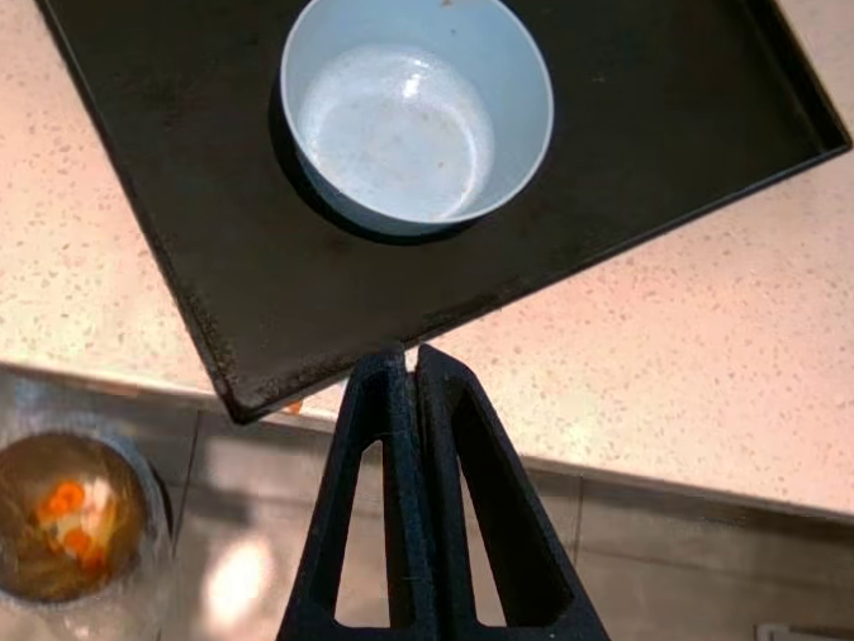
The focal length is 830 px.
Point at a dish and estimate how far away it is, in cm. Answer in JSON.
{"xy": [416, 96], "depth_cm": 39.1}
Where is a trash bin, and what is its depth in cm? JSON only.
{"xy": [56, 520], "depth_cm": 89.0}
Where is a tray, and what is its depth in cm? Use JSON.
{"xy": [668, 101], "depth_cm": 42.1}
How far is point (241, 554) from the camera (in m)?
1.139
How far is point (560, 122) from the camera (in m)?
0.406
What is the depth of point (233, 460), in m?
1.153
